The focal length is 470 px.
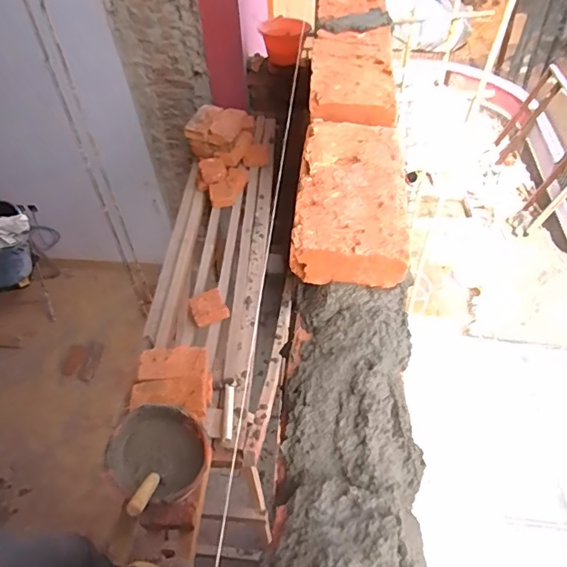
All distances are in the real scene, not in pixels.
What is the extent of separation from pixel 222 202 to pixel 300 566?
195.9cm

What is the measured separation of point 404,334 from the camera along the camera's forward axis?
1.327ft

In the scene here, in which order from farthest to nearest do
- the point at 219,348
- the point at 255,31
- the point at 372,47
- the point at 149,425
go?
1. the point at 255,31
2. the point at 219,348
3. the point at 149,425
4. the point at 372,47

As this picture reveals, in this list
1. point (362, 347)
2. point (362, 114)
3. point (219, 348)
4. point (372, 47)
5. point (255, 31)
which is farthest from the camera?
point (255, 31)

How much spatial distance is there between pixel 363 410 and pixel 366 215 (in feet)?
0.574

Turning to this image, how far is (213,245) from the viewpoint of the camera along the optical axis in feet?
6.514

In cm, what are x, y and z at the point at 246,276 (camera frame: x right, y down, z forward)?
(-15.1, -2.8, 189.4)

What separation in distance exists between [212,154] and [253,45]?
861mm

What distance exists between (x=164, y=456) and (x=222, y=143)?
1.448 meters

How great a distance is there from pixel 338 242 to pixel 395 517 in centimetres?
21.0

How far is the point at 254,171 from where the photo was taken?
2.291 meters

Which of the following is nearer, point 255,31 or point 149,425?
point 149,425

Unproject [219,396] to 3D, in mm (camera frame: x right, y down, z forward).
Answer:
(-207, 368, 1528)

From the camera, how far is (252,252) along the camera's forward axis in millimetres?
1973

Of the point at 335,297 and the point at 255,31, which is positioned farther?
the point at 255,31

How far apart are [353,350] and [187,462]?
38.64 inches

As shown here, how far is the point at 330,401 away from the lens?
348mm

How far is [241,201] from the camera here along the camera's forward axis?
86.07 inches

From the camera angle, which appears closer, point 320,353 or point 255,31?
point 320,353

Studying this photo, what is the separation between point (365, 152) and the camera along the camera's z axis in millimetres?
482

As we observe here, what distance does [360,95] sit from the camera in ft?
1.786

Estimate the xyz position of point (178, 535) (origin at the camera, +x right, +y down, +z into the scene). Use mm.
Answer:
(-277, 665, 1238)

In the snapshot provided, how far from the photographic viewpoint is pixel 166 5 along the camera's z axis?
245.4cm
